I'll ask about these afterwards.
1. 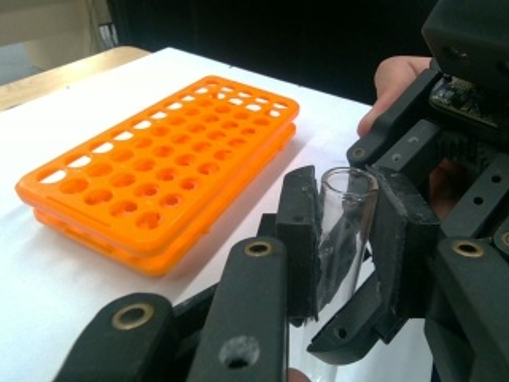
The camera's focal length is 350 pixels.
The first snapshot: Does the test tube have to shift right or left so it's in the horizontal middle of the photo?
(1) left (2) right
(1) left

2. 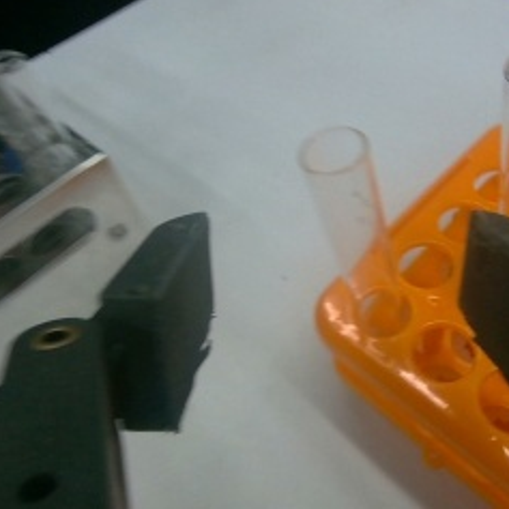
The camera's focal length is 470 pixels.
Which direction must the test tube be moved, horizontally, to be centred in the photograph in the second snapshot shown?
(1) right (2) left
(2) left

